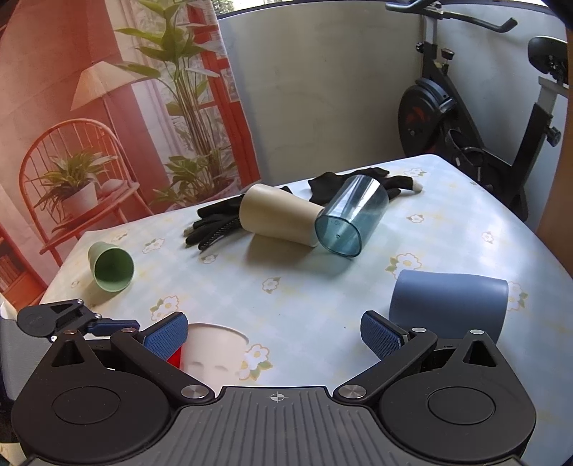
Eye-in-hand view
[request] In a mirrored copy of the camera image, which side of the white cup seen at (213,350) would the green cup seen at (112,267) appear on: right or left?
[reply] Right
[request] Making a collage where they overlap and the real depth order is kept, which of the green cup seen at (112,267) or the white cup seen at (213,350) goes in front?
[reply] The white cup
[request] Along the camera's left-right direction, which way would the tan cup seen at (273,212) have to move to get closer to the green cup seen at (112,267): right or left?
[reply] Left
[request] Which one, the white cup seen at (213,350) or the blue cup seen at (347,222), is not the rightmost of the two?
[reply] The white cup
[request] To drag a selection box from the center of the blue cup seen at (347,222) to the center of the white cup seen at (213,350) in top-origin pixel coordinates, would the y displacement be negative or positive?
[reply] Positive
